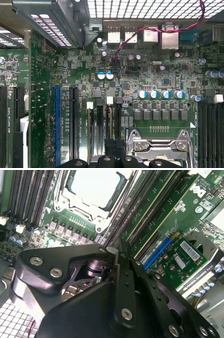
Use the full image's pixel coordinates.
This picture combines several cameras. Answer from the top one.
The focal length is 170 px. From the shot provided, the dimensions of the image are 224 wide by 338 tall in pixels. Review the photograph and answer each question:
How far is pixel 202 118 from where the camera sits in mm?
197

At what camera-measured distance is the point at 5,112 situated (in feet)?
0.607

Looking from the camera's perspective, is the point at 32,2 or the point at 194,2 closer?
the point at 32,2

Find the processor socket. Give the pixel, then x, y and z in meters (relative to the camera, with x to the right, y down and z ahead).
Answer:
[162,145], at (0.055, 0.068, 0.193)

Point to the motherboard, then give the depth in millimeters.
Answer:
(74,61), 192 millimeters

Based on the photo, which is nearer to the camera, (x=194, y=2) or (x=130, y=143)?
(x=194, y=2)

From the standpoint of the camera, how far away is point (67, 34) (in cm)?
13.9

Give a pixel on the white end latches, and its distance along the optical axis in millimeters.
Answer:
(109, 100), 175 millimeters

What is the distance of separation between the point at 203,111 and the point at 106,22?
14.5 cm

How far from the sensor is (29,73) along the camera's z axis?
12.1 cm

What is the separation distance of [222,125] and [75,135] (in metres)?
0.165

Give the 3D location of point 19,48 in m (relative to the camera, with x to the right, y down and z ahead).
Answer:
(-0.103, -0.040, 0.186)

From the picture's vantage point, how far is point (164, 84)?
0.647ft

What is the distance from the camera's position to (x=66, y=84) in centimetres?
19.1

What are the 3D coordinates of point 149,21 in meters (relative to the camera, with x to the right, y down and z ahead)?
(0.035, -0.060, 0.163)

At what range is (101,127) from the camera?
192 millimetres

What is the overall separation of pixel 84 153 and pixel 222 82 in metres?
0.177

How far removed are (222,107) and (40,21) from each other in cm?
20.3

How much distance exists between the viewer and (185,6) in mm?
136

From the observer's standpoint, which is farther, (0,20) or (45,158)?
(45,158)
